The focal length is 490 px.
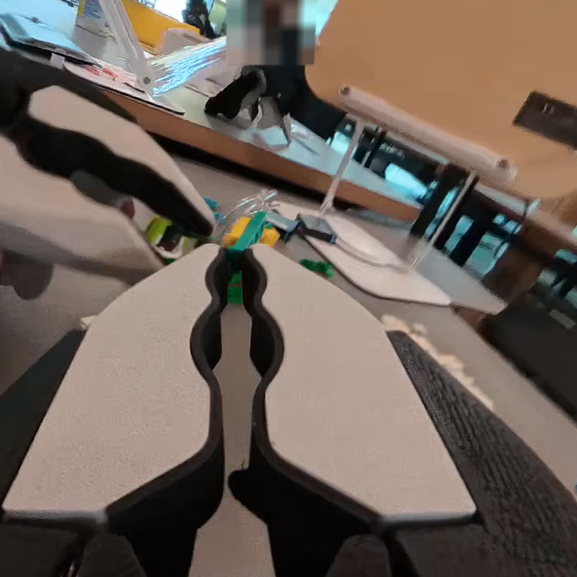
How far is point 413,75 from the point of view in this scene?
57.1cm

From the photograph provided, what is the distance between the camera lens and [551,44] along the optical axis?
1.766 feet

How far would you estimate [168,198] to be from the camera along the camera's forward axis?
171 millimetres

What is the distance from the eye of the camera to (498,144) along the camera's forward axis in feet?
1.80

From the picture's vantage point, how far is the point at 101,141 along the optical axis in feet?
0.57

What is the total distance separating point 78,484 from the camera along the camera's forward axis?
65mm

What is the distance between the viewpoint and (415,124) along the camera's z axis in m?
0.55
